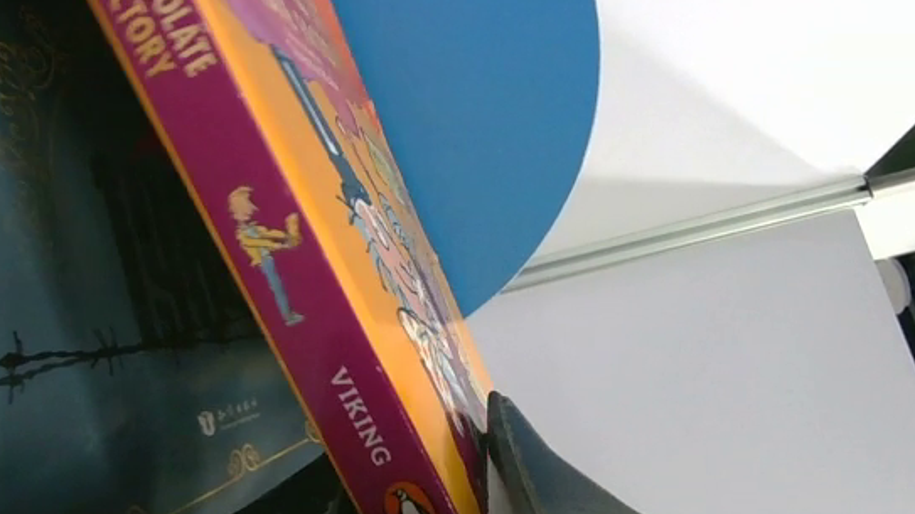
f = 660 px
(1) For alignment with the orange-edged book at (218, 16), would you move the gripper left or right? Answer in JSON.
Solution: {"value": "left"}
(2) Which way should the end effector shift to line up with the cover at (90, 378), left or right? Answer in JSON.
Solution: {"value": "left"}
